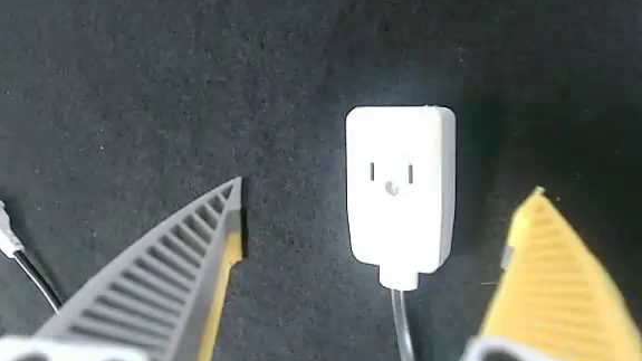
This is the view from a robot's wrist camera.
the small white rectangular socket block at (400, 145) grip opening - 0.03 metres
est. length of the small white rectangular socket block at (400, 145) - 0.06 metres
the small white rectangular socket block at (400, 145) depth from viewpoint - 0.15 metres
